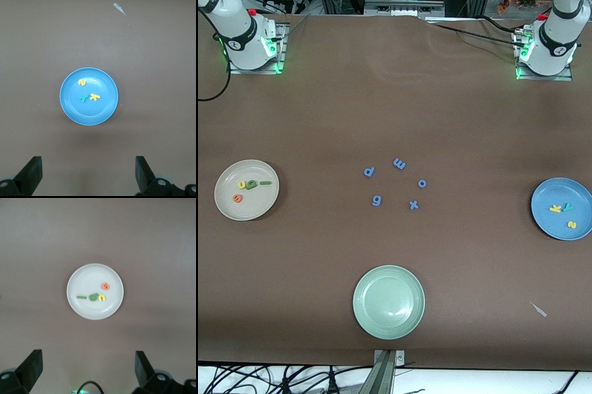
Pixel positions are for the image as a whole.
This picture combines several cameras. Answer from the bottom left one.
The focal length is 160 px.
Say which is nearer to the lens: the point at (54, 387) or the point at (194, 270).
Pretty sure it's the point at (194, 270).
Tell me how far into the scene the point at (99, 346) sits, measured from the camera. A rough figure will do.
624 mm, roughly.
distance camera the beige plate at pixel (87, 279)
A rough figure will do.
564 mm.
The point at (140, 272) closer than 300 mm to the lens?
no
is the camera less than 1000 mm away from the point at (117, 320)
yes
Determine whether the point at (31, 259) is located at a distance greater than 1200 mm from the camera.
no
